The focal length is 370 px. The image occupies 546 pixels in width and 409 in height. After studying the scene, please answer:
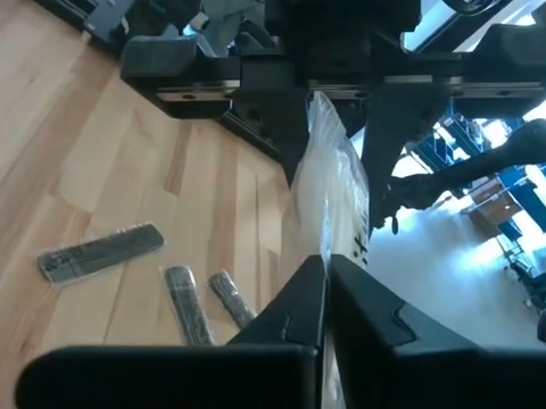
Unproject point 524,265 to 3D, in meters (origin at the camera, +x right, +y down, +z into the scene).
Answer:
(3.177, 0.767, 4.405)

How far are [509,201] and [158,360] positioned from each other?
17.706 feet

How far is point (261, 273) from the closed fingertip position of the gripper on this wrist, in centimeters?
40.4

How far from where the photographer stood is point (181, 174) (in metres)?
0.51

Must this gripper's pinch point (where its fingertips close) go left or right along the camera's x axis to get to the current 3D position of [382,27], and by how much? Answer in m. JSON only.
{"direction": "right", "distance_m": 0.027}

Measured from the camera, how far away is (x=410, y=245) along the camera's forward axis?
10.783ft

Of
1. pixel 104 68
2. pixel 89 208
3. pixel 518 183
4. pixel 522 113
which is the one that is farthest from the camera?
pixel 518 183

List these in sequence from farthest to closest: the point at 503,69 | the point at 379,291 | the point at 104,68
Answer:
the point at 104,68, the point at 503,69, the point at 379,291

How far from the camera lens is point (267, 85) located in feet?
0.50

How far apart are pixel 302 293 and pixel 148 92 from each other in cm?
13.5

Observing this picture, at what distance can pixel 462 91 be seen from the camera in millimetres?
154

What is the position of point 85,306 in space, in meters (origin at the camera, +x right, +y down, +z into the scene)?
(-0.162, 0.088, 0.328)

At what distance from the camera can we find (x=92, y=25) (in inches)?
20.89

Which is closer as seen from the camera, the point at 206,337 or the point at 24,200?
the point at 24,200

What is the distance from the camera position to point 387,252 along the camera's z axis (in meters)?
2.87

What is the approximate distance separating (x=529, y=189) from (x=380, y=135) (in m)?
5.27

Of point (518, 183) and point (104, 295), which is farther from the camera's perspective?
point (518, 183)

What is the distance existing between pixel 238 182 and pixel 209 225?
122mm

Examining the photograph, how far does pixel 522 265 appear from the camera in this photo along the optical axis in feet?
14.49

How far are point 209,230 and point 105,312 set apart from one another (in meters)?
0.18

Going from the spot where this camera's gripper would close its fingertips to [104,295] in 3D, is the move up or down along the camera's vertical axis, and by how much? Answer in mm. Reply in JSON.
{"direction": "down", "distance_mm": 63}

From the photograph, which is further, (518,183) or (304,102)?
(518,183)

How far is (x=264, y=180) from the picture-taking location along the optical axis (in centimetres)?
65.2

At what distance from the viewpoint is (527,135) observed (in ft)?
2.04

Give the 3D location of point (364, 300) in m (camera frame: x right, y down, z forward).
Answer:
(0.019, 0.019, 0.073)

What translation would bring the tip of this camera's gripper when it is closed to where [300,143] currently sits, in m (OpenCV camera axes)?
(-0.005, -0.046, 0.049)

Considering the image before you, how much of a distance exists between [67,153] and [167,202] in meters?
0.12
